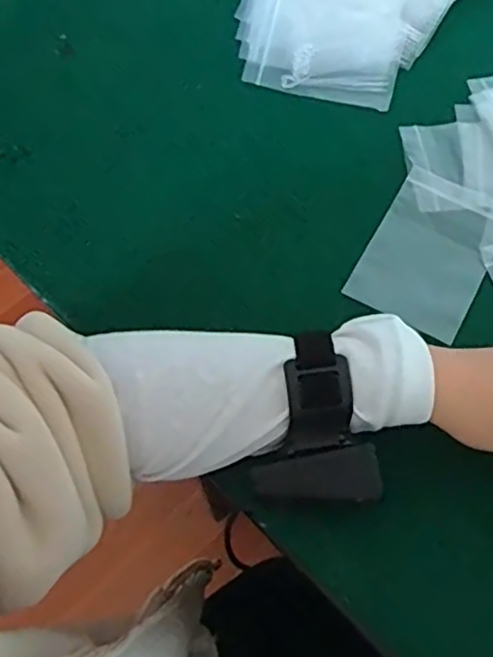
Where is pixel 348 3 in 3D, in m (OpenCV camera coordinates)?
(0.083, -0.264, 0.533)

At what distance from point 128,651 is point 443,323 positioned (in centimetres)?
27.6

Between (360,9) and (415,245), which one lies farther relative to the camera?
(360,9)

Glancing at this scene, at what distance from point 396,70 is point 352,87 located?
41mm

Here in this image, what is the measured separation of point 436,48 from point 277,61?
135mm

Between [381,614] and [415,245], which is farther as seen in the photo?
[415,245]

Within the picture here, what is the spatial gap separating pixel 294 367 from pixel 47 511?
0.458 ft

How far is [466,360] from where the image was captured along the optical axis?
370 mm

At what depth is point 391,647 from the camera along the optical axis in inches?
15.23

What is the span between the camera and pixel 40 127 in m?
0.533

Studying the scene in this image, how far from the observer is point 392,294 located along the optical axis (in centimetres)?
45.0

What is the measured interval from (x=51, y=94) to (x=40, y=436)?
34.1 cm

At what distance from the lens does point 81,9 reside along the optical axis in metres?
0.577

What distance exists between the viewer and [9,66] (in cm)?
54.6

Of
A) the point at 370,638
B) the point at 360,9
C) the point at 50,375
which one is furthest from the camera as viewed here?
the point at 360,9

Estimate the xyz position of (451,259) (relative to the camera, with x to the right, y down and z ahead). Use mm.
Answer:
(145, -49, 460)

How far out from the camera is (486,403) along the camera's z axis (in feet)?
1.164

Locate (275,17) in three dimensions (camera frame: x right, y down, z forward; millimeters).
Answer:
(24, -250, 536)

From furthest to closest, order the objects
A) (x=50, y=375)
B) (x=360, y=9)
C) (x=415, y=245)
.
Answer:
(x=360, y=9)
(x=415, y=245)
(x=50, y=375)

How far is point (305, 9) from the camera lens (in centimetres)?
53.2

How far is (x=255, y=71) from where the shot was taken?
0.539 metres

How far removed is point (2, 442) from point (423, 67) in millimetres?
435
